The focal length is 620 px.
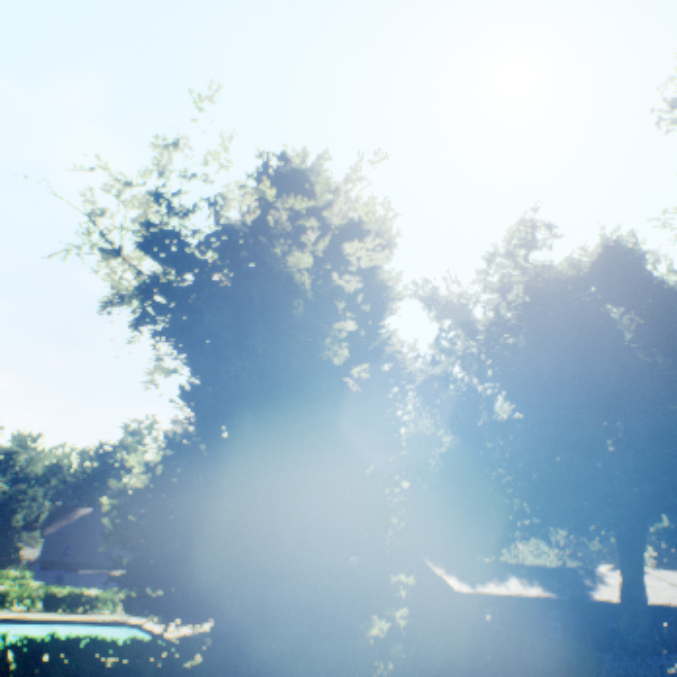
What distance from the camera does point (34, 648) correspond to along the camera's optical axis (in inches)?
663

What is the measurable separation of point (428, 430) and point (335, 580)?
131ft

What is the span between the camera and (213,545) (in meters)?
24.7

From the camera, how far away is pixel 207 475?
27319mm

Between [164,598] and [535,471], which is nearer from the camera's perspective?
[164,598]

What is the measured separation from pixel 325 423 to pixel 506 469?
47.5 feet

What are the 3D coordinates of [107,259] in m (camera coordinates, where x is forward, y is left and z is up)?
(26.53, 8.99, 3.14)

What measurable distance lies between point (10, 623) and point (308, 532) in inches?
1230

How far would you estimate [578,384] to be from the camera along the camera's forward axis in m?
36.8

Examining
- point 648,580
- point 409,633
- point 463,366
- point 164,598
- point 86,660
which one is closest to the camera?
point 86,660

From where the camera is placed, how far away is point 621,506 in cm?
3907

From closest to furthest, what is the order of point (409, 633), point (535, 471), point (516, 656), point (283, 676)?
point (283, 676) → point (516, 656) → point (409, 633) → point (535, 471)

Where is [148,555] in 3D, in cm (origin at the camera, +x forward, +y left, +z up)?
(2381, 668, -792)

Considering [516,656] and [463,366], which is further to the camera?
[463,366]

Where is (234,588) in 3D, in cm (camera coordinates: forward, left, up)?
(2435, 375, -951)

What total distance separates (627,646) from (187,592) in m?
27.0

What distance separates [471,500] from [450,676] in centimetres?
1949

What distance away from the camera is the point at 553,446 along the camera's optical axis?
3963 centimetres

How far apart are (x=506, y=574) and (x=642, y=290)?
23.4 metres

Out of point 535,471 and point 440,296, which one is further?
point 440,296

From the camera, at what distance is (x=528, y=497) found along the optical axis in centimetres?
3931

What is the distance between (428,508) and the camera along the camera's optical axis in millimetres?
63326

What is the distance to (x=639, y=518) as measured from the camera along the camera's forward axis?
3781 cm
